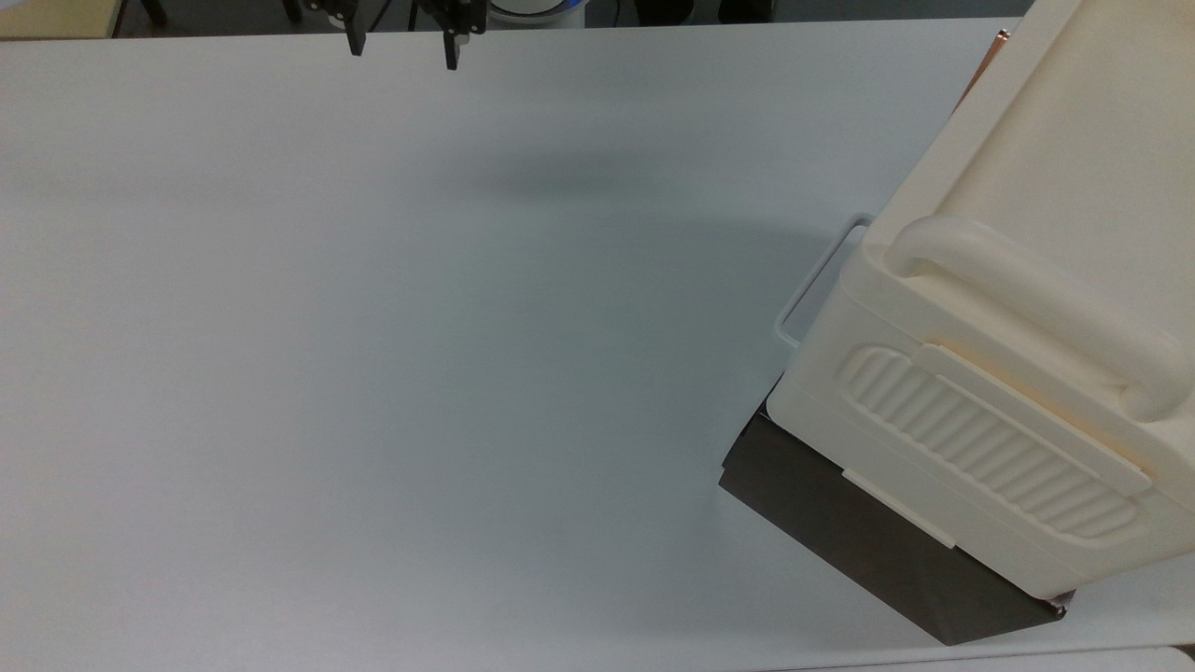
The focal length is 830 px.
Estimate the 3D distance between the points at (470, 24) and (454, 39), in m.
0.028
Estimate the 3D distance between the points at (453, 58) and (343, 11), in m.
0.087
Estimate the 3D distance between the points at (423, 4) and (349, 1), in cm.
5.5
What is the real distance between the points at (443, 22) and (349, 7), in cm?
7.0
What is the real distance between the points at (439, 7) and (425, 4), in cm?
1.0
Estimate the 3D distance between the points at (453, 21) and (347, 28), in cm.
8.6
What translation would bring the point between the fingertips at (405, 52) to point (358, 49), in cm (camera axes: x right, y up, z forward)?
-3.5, -0.1, -0.9
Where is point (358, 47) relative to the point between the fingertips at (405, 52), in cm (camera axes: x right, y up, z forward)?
-3.5, 0.1, -1.0
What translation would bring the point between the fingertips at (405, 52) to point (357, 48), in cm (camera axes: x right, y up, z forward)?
-3.5, -0.1, -1.3
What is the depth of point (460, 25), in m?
0.628
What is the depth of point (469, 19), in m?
0.614
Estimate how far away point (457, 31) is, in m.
0.626
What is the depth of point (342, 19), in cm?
62.7
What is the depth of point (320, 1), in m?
0.615
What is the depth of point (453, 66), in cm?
66.2
